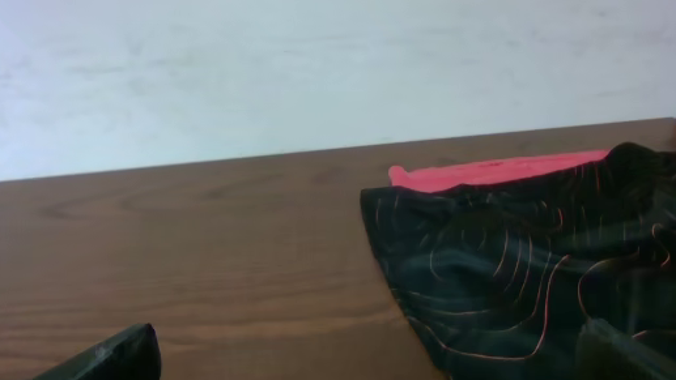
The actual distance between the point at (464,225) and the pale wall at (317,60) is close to 11.8 inches.
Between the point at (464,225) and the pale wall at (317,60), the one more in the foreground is the point at (464,225).
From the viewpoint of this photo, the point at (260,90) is 22.7 inches away.
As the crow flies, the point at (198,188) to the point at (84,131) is 7.5 inches.
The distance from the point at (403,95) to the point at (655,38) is 14.8 inches.
